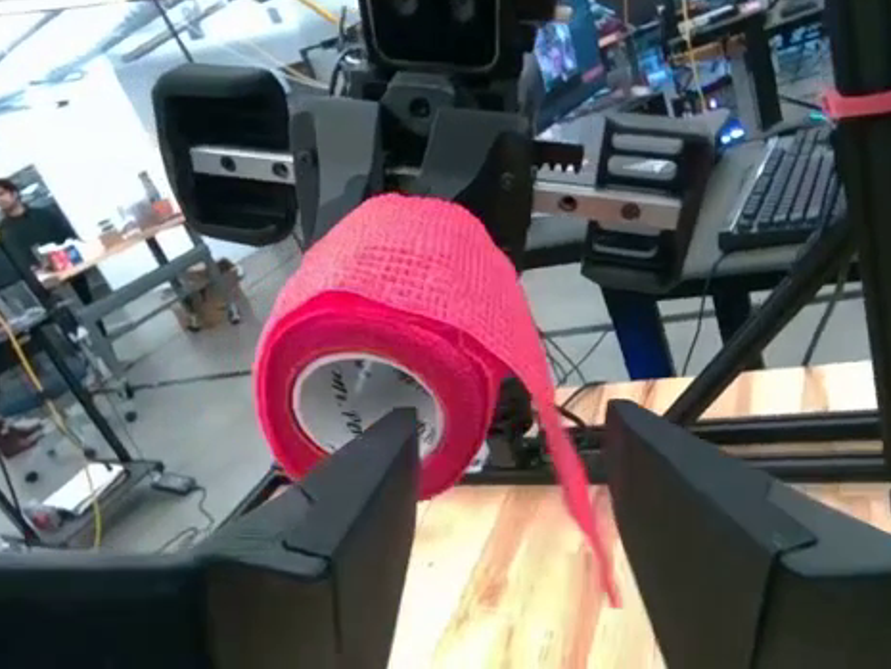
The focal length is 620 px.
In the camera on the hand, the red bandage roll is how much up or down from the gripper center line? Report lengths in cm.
up by 2 centimeters
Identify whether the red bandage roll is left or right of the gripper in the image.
left
